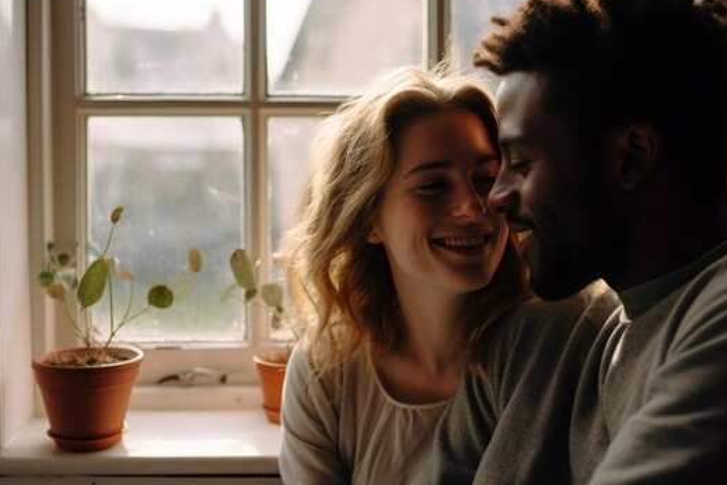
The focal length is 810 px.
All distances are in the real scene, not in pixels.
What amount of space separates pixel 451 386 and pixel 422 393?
1.9 inches

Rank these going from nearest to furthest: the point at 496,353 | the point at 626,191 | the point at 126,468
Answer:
1. the point at 626,191
2. the point at 496,353
3. the point at 126,468

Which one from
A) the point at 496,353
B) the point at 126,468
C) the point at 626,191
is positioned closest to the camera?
the point at 626,191

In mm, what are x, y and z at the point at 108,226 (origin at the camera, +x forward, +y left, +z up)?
(1605, 501, 32)

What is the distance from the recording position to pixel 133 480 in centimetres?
139

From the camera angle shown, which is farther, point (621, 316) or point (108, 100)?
point (108, 100)

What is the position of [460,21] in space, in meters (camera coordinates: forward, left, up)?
(1.57, -0.19, 0.43)

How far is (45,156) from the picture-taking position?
4.99 feet

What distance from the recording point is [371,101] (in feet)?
4.12

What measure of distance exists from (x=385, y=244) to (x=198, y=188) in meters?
0.50

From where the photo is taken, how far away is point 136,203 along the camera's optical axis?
5.26 ft

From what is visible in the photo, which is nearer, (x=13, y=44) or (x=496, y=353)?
(x=496, y=353)

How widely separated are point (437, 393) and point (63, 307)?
30.0 inches

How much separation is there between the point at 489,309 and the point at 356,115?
14.3 inches

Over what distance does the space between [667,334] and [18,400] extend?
1.18 meters

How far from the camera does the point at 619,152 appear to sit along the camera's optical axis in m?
0.81

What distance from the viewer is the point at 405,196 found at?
3.90 ft

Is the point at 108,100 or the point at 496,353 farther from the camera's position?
the point at 108,100

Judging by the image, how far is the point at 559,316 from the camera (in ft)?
3.63

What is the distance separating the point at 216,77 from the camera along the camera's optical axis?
159cm

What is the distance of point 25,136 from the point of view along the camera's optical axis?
4.89 ft

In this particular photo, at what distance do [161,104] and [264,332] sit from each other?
0.48m

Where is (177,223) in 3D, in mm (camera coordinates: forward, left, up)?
(1609, 368, 37)
